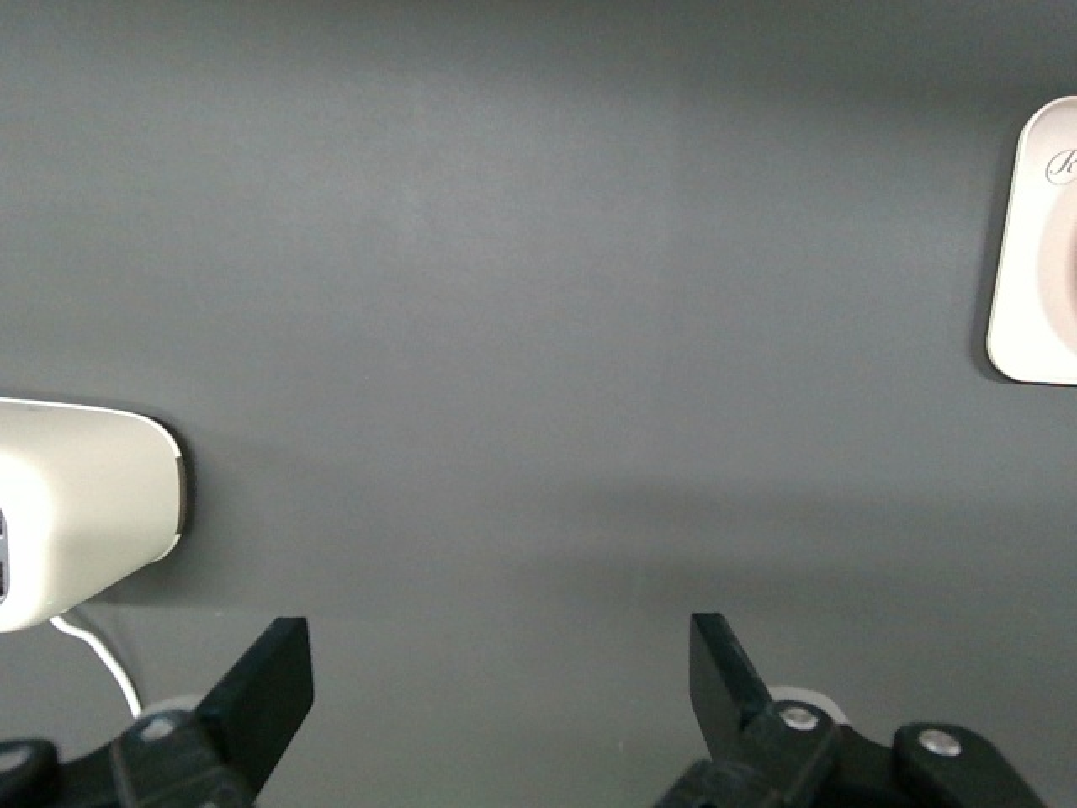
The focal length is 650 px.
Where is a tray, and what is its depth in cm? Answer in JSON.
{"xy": [1027, 270], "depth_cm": 52.1}
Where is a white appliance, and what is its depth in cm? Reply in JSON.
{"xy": [78, 524], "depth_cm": 44.4}
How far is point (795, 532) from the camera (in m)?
0.56
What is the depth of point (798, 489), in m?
0.56
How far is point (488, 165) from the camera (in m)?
0.53
